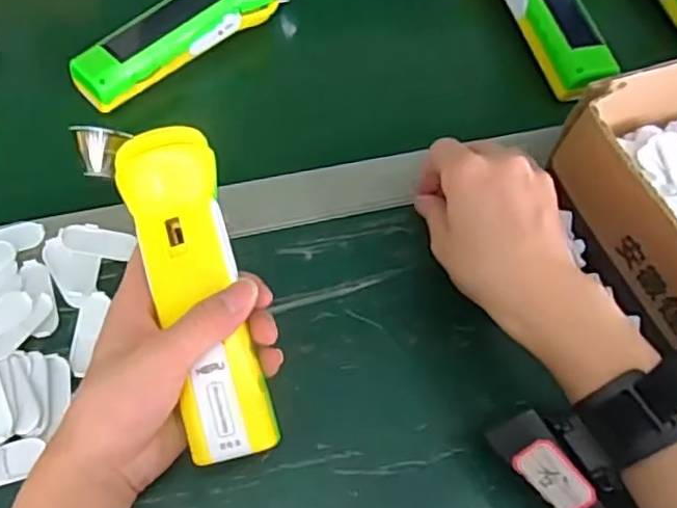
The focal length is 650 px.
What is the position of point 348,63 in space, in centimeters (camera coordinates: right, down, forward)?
(0.8, -29.6, 105.6)

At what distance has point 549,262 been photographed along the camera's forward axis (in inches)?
14.27

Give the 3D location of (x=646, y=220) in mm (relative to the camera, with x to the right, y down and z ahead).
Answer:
(170, -18, 408)

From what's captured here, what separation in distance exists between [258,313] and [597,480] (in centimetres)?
19.2

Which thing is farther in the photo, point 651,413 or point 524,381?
point 524,381

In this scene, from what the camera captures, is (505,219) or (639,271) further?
(639,271)

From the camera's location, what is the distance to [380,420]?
0.38 metres

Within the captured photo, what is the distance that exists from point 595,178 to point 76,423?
335mm

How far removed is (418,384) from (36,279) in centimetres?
23.8

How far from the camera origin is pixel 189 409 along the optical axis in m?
0.30

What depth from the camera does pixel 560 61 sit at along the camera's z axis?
0.54 m

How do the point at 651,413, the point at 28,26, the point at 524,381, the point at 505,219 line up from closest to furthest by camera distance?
the point at 651,413 → the point at 505,219 → the point at 524,381 → the point at 28,26

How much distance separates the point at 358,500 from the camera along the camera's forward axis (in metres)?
0.35

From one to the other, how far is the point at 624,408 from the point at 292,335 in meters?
0.17

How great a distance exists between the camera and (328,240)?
436mm

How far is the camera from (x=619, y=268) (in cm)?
43.6

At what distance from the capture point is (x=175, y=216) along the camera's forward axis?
0.32m

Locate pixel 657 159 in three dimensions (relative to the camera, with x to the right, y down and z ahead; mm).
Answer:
(200, -59, 466)

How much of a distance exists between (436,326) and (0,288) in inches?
10.50

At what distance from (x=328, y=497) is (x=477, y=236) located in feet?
0.54

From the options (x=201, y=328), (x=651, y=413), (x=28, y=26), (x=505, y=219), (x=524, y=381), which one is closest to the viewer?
(x=201, y=328)

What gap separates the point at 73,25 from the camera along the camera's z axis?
2.353ft
